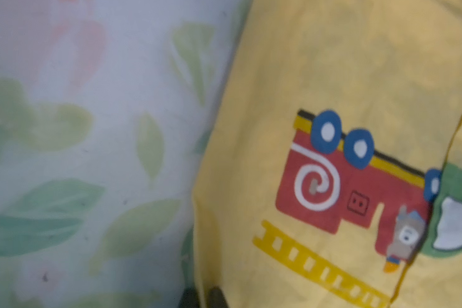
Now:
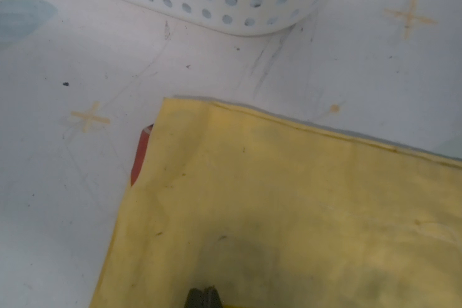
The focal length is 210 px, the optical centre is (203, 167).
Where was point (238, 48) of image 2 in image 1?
out of view
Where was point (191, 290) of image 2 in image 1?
moved
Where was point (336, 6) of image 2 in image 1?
out of view
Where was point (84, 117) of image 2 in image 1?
out of view
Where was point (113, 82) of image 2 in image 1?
out of view
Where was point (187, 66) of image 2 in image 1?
out of view
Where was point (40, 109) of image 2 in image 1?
out of view
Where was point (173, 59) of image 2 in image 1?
out of view
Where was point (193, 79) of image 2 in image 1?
out of view
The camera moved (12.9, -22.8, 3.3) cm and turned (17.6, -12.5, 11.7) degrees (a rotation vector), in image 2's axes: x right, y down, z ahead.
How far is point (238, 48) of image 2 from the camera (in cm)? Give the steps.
Match in image 1: out of view, so can't triangulate
Depth ~ 12.5 cm
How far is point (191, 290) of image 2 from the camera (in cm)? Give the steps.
Match in image 1: it moved, so can't triangulate
Depth ~ 9.2 cm
